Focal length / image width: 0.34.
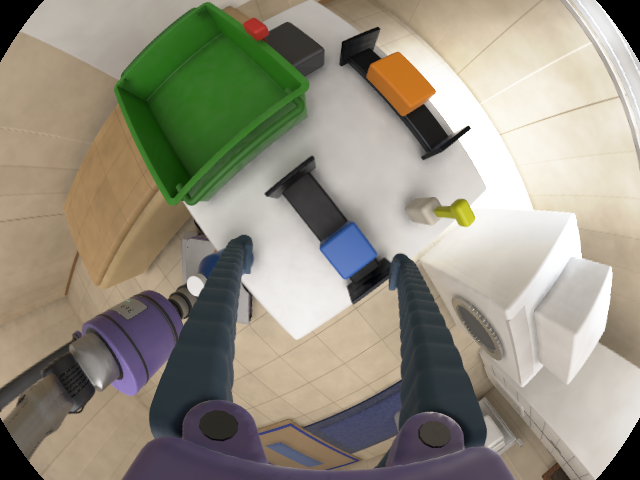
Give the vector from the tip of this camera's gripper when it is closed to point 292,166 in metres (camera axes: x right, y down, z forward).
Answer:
(-0.068, -0.203, 0.198)

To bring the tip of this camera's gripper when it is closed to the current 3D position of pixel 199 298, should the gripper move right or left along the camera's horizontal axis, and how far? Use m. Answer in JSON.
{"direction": "left", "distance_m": 0.069}

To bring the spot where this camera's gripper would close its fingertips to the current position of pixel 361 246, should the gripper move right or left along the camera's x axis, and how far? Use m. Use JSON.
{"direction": "right", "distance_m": 0.080}

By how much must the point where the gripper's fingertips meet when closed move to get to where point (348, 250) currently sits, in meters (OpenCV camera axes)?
(0.054, -0.008, 0.133)

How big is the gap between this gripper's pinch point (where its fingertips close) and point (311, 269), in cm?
23.8

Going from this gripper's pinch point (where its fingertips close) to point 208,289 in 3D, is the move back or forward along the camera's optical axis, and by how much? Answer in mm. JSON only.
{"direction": "back", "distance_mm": 183}

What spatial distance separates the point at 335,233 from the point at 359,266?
0.083 meters

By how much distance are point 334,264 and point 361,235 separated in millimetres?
79

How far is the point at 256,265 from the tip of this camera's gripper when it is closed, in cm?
28.5

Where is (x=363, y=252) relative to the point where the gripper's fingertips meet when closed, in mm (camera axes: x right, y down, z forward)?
(85, -4, 134)

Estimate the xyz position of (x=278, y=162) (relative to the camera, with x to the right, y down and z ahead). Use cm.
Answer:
(-9.9, -18.5, 49.8)

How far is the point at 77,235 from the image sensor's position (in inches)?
32.59

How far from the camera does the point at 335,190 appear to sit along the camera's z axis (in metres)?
0.507

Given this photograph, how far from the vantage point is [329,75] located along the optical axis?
0.462m

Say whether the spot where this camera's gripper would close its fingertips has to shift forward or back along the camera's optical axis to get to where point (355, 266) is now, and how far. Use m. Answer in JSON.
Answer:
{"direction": "forward", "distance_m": 0.138}

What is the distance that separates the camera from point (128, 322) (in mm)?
483

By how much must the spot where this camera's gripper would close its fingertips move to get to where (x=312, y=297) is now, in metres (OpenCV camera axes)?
(-0.022, 0.117, 0.243)

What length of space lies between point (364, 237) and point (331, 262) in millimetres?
83

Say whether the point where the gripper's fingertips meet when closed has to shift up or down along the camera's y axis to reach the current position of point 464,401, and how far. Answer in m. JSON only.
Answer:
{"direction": "down", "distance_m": 0.025}

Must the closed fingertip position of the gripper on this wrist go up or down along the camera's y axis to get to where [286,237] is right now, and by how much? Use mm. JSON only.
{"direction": "up", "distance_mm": 35}
